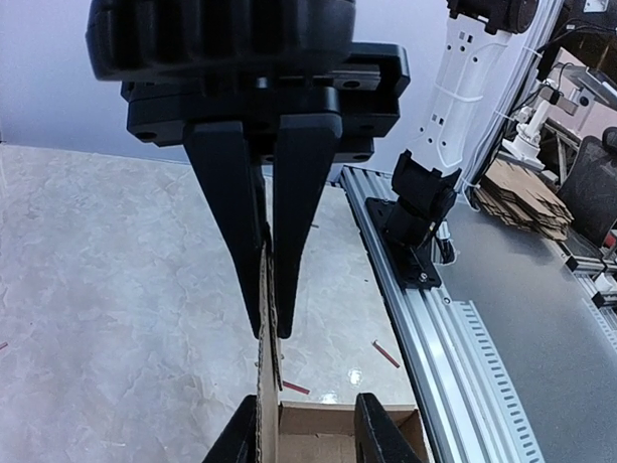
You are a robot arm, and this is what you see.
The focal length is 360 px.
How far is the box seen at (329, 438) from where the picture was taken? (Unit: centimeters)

26 cm

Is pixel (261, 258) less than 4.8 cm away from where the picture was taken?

nope

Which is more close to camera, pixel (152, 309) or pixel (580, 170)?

pixel (152, 309)

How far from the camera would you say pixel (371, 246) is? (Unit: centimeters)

52 cm

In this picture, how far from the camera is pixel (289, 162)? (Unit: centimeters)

10 cm

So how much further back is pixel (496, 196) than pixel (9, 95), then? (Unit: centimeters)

27 cm

